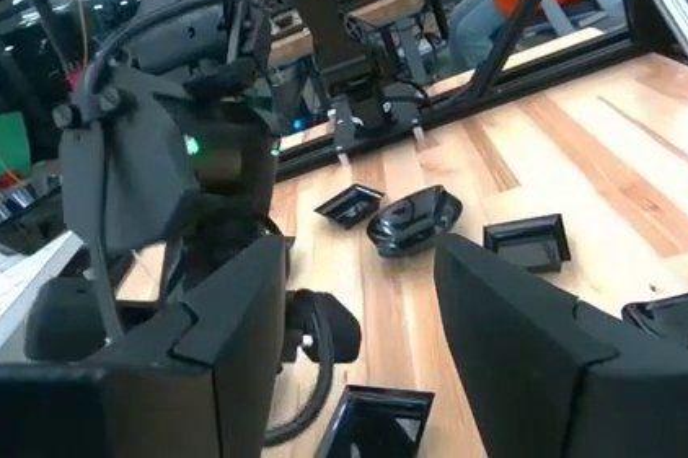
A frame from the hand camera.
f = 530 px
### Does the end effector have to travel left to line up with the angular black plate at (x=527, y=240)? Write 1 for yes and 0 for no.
0

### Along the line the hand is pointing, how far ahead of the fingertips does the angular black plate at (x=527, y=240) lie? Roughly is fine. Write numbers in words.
eleven inches

